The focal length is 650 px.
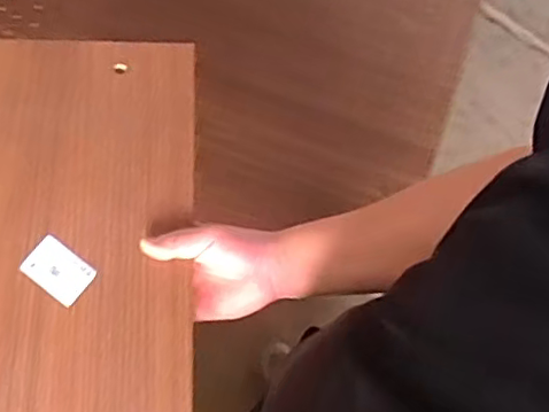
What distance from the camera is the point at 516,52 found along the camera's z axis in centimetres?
214.0

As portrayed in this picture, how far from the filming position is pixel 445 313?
0.321 metres

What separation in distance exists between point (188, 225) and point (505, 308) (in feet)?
1.250

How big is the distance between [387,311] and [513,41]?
1.957 meters

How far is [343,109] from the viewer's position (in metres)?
1.399

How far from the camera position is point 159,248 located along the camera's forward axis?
580 mm

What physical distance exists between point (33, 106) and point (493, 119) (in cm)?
158.4

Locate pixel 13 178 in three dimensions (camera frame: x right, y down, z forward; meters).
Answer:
(-0.251, -0.028, 0.595)

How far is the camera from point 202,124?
51.16 inches

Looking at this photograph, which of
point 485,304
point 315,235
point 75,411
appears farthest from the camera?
point 315,235

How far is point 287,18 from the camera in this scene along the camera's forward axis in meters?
1.496

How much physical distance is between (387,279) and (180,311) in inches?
7.05

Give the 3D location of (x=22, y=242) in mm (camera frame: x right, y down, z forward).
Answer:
(-234, 33, 571)

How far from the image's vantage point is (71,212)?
59.6 centimetres

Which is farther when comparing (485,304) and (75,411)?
(75,411)

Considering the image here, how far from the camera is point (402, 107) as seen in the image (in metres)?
1.431

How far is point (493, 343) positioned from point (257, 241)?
0.341m

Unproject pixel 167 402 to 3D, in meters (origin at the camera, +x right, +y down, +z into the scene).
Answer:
(-0.093, 0.172, 0.548)

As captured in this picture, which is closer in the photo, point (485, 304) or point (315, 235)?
point (485, 304)

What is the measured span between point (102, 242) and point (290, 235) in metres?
0.172

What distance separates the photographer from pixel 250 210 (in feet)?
3.996

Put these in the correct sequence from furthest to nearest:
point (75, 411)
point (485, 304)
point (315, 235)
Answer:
point (315, 235)
point (75, 411)
point (485, 304)
